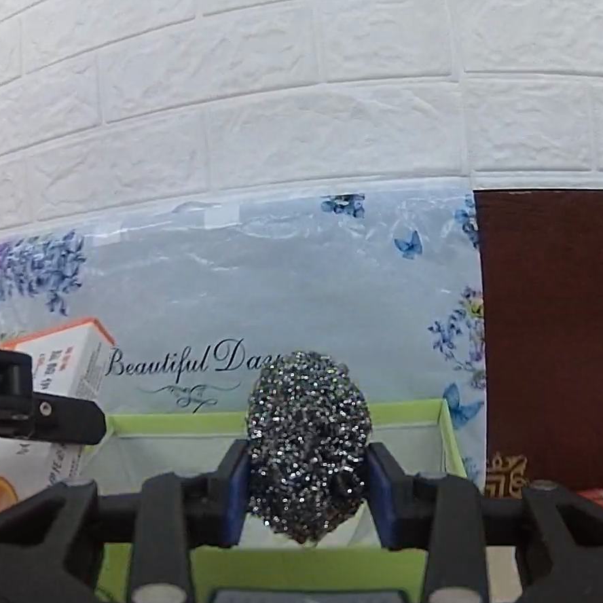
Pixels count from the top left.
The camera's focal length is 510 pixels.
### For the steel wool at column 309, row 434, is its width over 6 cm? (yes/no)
No

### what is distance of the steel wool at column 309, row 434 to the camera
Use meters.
0.134 m

